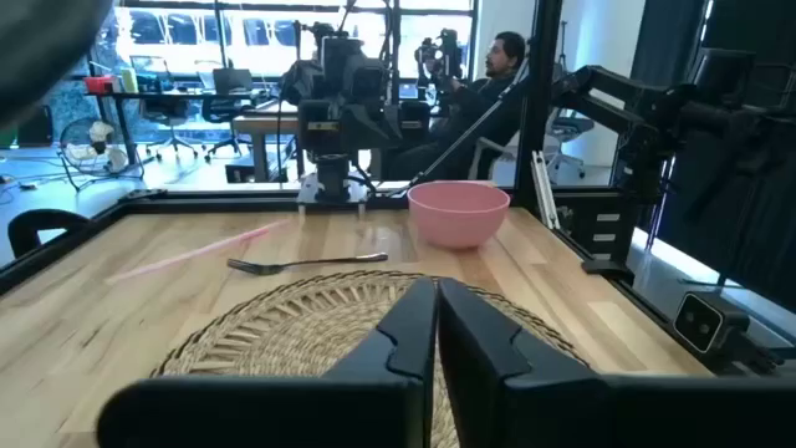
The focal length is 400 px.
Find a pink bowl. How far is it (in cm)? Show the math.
Position in the image: (449, 224)
Edges: (411, 215), (505, 215)
Apparent span = 505 - 411 = 94 px
Physical span ≈ 13.3 cm
Distance from the camera = focal length · physical span / apparent span = 400 · 13.3 / 94 = 56.6 cm
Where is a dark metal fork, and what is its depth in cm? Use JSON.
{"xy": [261, 269], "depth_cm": 52.1}
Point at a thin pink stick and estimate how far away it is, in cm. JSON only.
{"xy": [253, 234], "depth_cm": 63.1}
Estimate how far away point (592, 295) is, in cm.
48.0
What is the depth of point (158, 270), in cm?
51.9
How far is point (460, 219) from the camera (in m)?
0.546
